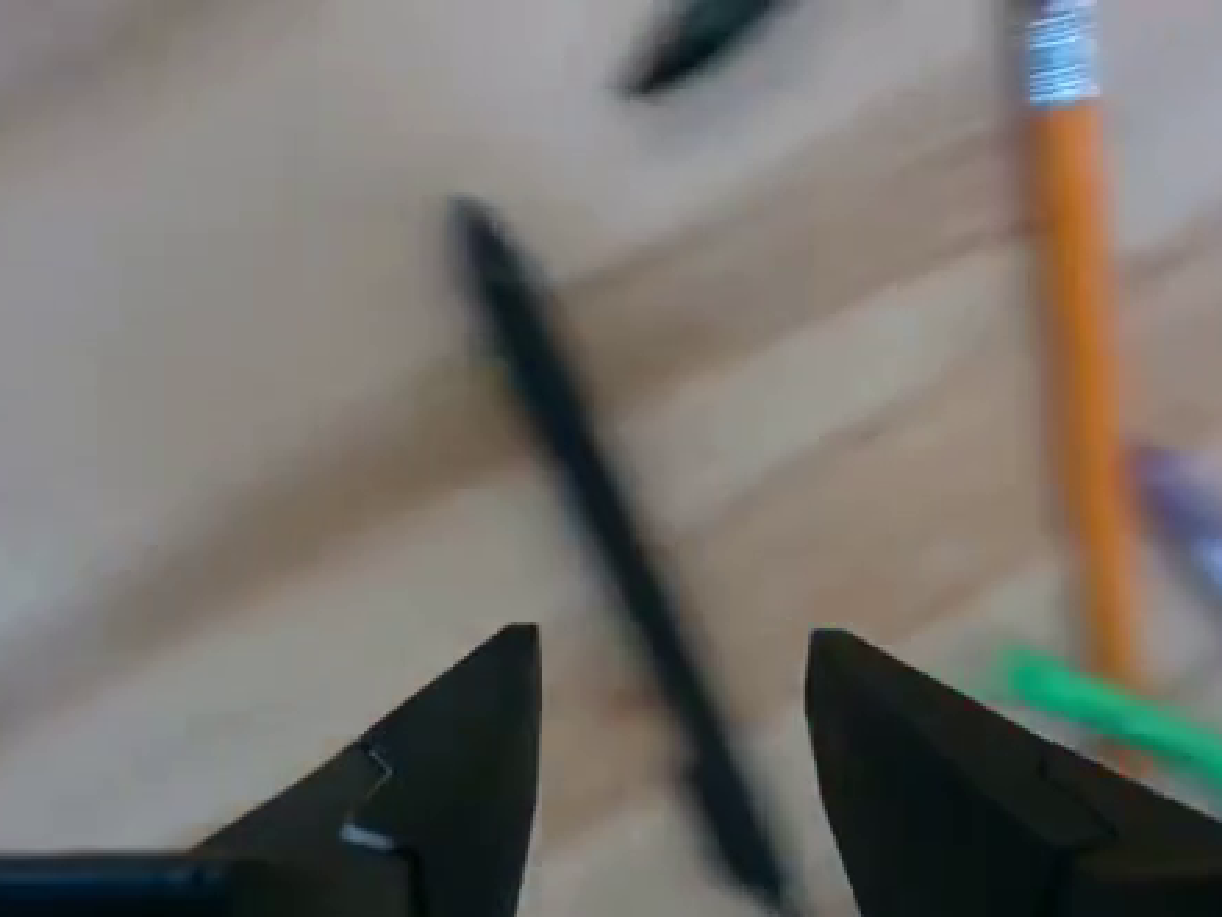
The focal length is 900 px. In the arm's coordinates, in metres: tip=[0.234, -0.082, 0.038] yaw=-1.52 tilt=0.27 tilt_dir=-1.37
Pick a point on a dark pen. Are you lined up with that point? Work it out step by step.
Dark pen: at (601, 543)
Spot straight below the gripper: (586, 550)
Gap right in the image ≈ 0.002 m
Gap up in the image ≈ 0.001 m
Image right, in the arm's axes = (cos(yaw), sin(yaw)) = (cos(-1.52), sin(-1.52)) = (0.051, -0.999)
Image up, in the arm's axes = (-sin(yaw), cos(yaw)) = (0.999, 0.051)
Move = gap right × image right + gap up × image up = 0.002 × (0.051, -0.999) + 0.001 × (0.999, 0.051) = (0.001, -0.002) m
Target = tip + move = (0.234, -0.082) + (0.001, -0.002) = (0.235, -0.084) m
Length of the move = √(0.001² + (-0.002)²) = 0.002 m
Lined up (within 0.02 m)? 0.002 < 0.02, so yes
